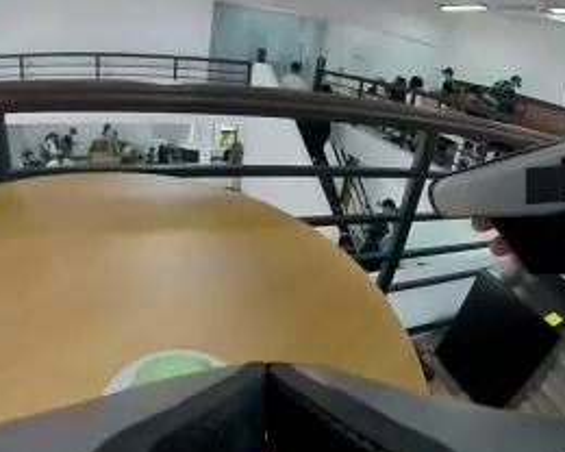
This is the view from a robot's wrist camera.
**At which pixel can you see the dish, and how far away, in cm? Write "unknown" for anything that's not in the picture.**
<168, 363>, 35 cm

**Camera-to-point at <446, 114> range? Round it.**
The range from the camera to the point at <446, 114> is 108 cm.

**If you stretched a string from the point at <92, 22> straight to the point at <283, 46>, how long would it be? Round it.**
The point at <92, 22> and the point at <283, 46> sit about 376 cm from each other.

